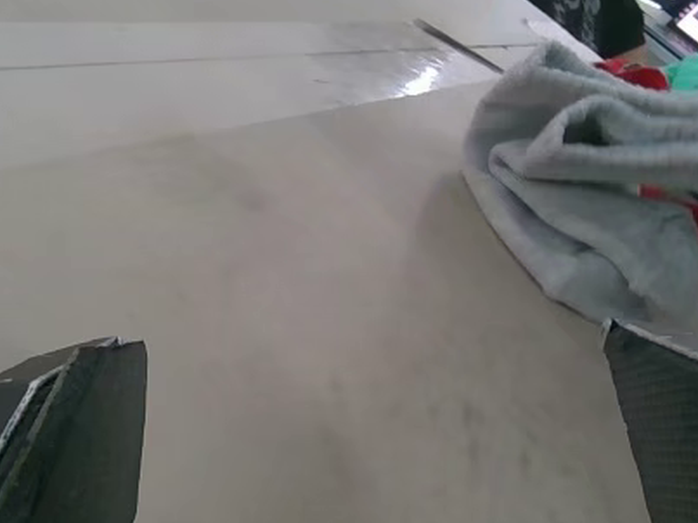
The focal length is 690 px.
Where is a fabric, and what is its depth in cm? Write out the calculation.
Pixel: (565, 139)
Endpoints: (480, 105), (697, 233)
Span in pixels = √((697 − 480)² + (233 − 105)²) = 252 px
True span ≈ 9.5 cm
Depth = focal length × true span / span in pixels = 690 × 9.5 / 252 = 26.0 cm
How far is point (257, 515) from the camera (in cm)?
12.7
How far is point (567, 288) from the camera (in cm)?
24.4
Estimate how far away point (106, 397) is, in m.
0.08
